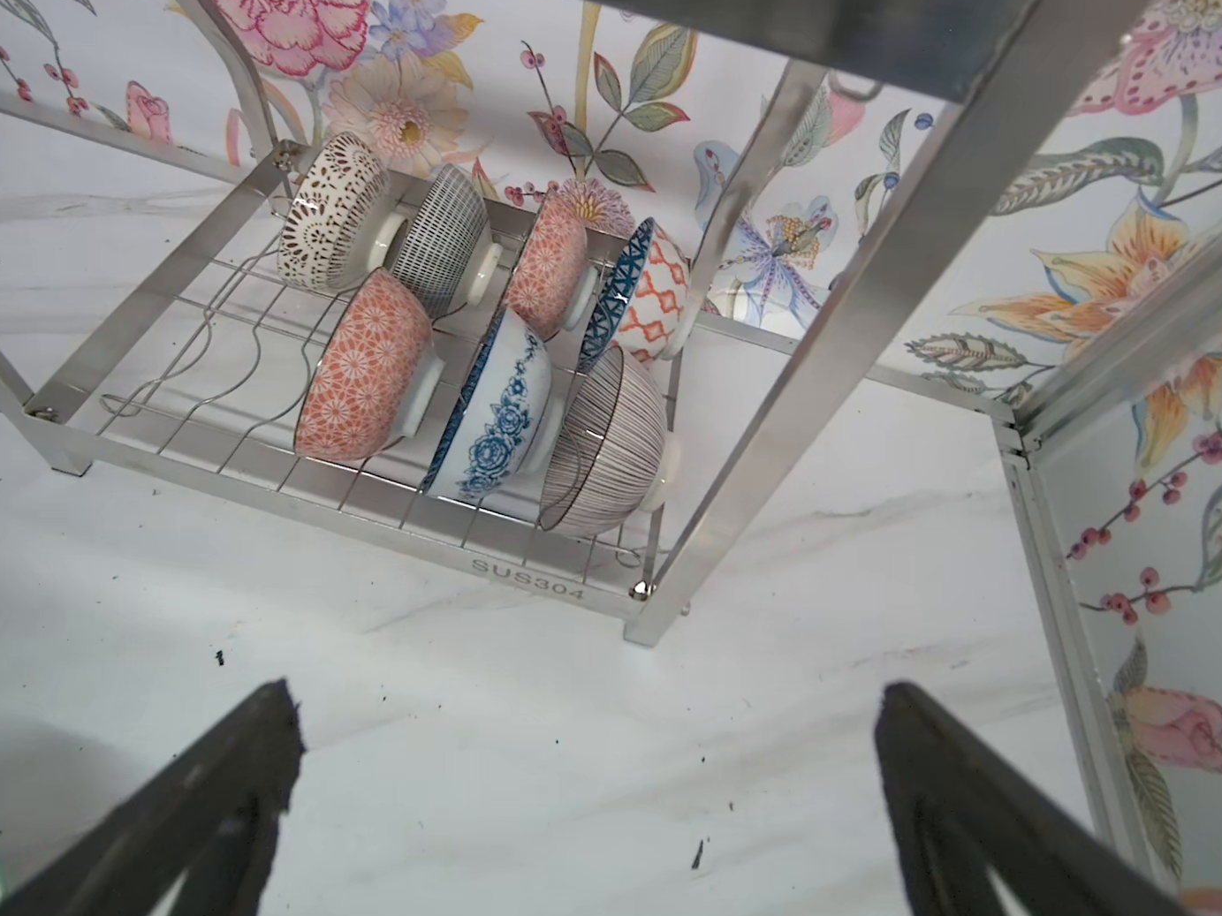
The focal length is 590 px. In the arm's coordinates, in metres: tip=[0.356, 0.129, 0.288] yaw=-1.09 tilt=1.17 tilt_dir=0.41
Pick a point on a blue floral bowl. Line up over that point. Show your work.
Blue floral bowl: at (501, 429)
Where the gripper would land: (493, 849)
Gap right in the picture ≈ -0.015 m
Gap up in the picture ≈ 0.160 m
Picture right, in the arm's axes = (cos(yaw), sin(yaw)) = (cos(-1.09), sin(-1.09)) = (0.462, -0.887)
Picture up, in the arm's axes = (-sin(yaw), cos(yaw)) = (0.887, 0.462)
Move = gap right × picture right + gap up × picture up = -0.015 × (0.462, -0.887) + 0.160 × (0.887, 0.462) = (0.135, 0.087) m
Goal = tip + move = (0.356, 0.129) + (0.135, 0.087) = (0.491, 0.216) m
Length of the move = √(0.135² + 0.087²) = 0.161 m
Lined up before the move (within 0.02 m)? 0.161 ≥ 0.02, so no
